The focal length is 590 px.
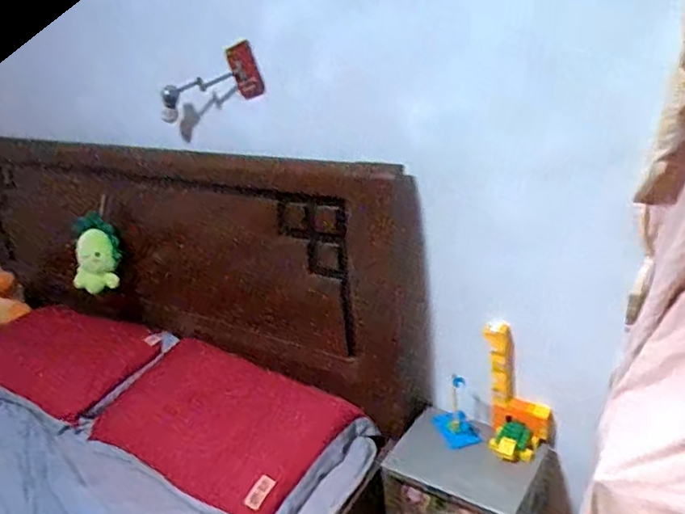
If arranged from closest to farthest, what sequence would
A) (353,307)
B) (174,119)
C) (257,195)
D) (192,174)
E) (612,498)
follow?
1. (612,498)
2. (192,174)
3. (257,195)
4. (353,307)
5. (174,119)

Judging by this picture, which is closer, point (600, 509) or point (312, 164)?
point (600, 509)

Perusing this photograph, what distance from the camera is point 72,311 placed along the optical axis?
5.554ft

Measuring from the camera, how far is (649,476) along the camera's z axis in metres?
0.821

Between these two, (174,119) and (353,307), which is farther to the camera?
(174,119)

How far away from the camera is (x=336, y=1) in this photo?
4.871 feet

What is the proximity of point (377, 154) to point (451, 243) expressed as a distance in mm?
291

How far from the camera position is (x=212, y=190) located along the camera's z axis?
3.842 ft

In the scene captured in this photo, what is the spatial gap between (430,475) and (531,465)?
0.228 metres

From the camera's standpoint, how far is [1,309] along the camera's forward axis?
1.812 metres

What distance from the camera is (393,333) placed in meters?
1.501

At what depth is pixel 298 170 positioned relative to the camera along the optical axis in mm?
1237

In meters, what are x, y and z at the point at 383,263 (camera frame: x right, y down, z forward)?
(0.099, 0.017, 1.433)

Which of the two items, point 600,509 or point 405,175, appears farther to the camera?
point 405,175

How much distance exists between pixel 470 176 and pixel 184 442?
1.006 metres

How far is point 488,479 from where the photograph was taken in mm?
1328

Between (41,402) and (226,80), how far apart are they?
3.246ft

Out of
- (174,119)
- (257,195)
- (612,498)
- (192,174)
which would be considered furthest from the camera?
(174,119)

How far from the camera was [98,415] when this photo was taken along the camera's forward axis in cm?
156.8

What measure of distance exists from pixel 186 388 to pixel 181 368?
54 millimetres

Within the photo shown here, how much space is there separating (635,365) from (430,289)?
21.90 inches

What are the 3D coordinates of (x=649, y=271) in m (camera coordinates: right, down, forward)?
(0.534, 0.026, 1.031)

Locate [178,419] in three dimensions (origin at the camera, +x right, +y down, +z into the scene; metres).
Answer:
(-0.429, 0.425, 1.546)
